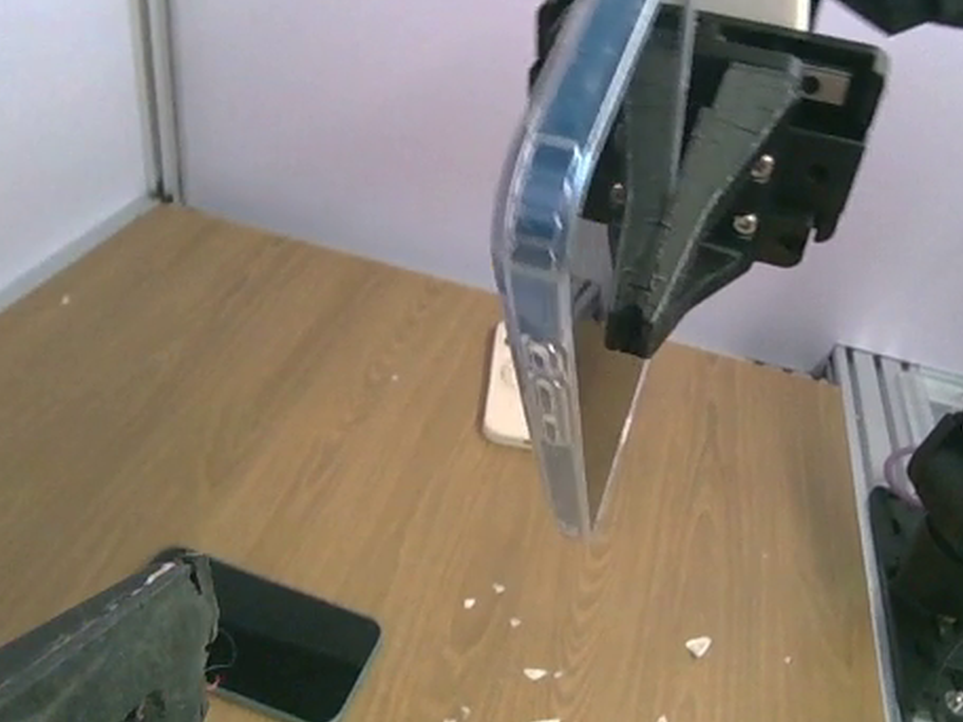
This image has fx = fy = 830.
* **the phone at x=288, y=657 offset from the fingertips along pointing direction (centimeters):** 26.2
* **claw alignment to the phone at x=288, y=657 (centimeters; positive means right and down):** (-16.9, +30.2)
